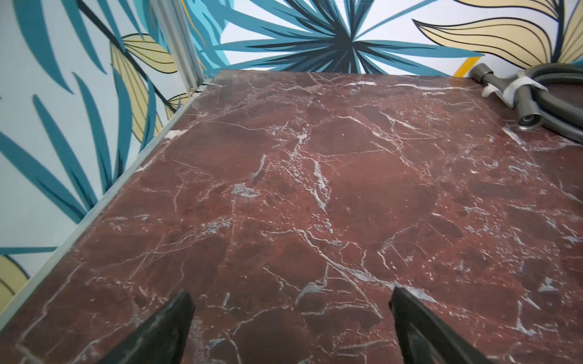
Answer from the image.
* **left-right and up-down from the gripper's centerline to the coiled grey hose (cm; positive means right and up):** [30, 5]
